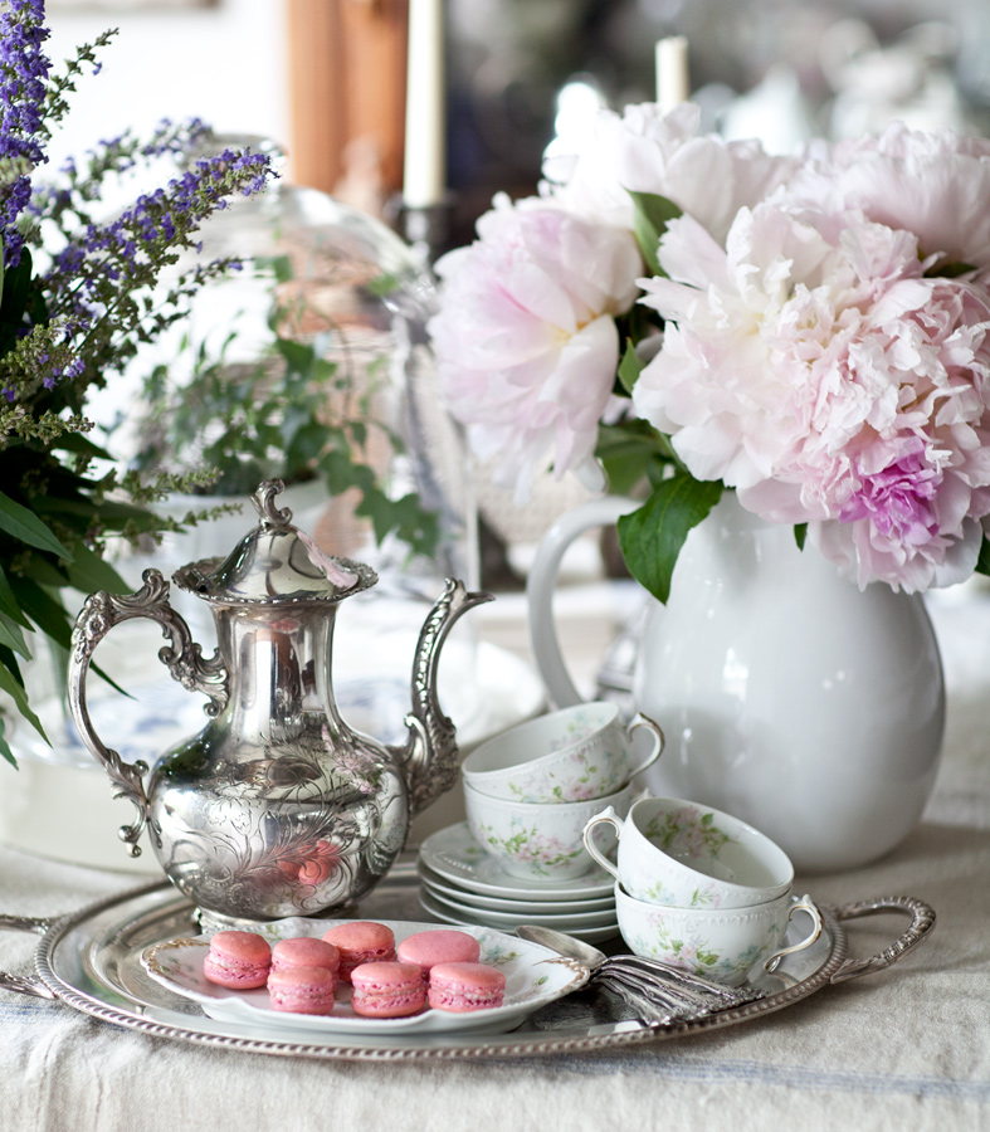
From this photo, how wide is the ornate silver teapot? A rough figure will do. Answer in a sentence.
The ornate silver teapot measures 10 inches across.
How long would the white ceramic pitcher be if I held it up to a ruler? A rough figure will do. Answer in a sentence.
In the real world, the longest dimension of the white ceramic pitcher is about 11 inches.
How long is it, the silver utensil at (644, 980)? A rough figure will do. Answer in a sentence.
The estimate for the length of the silver utensil at (644, 980) is 5 inches.
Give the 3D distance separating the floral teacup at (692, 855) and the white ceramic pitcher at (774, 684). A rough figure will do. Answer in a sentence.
The estimated distance from the white ceramic pitcher at (774, 684) to the floral teacup at (692, 855) is 5 inches.
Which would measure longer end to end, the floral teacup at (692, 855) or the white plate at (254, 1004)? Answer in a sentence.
In actual size, the bigger of the white plate at (254, 1004) and the floral teacup at (692, 855) is the white plate.
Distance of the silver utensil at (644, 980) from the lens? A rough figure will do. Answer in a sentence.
The distance from the camera to the silver utensil at (644, 980) comes out to 40 inches.
